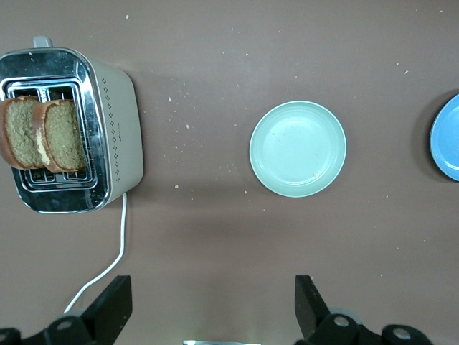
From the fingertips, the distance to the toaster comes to 40.1 cm.
